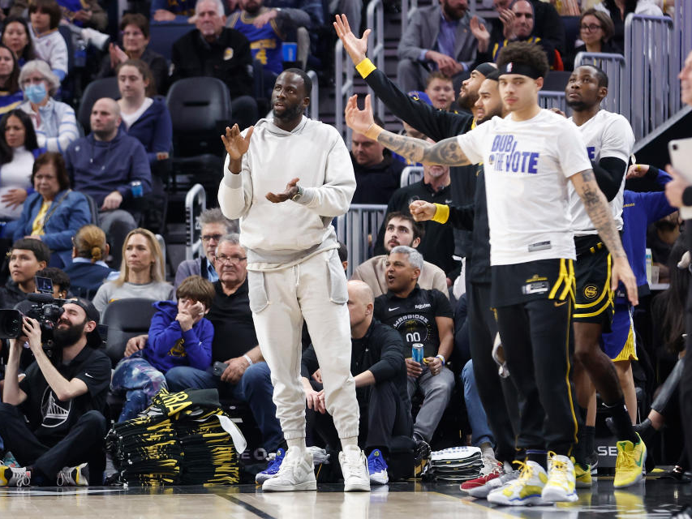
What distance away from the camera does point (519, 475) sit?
9.97 metres

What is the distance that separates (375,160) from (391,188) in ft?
0.90

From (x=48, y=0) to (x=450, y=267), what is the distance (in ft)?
24.9

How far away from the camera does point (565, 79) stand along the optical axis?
67.5 feet

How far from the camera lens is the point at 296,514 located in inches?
362

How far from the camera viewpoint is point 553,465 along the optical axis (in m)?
9.44

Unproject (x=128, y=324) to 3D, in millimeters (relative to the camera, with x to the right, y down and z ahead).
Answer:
(-1505, 452, 15442)

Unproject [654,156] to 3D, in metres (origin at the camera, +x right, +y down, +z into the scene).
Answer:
(2.51, -0.83, 18.16)

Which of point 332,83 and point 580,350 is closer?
point 580,350

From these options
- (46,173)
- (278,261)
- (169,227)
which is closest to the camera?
(278,261)

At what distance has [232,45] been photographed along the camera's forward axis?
74.6 feet

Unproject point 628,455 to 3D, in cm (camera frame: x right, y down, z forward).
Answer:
(147, 102, 1164)

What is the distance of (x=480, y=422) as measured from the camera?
46.3ft

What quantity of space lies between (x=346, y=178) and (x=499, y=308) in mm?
1963

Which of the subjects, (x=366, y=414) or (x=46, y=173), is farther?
(x=46, y=173)

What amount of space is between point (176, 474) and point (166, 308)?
1.93 meters

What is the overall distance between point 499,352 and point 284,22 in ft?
45.3

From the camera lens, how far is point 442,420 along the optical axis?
15.0 metres

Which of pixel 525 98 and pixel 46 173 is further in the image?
pixel 46 173

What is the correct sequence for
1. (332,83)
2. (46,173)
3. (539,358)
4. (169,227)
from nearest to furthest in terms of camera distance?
(539,358) → (46,173) → (169,227) → (332,83)

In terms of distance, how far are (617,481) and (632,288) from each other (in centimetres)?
276

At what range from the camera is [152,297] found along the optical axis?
1613 centimetres

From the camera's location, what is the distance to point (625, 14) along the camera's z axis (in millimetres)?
23132
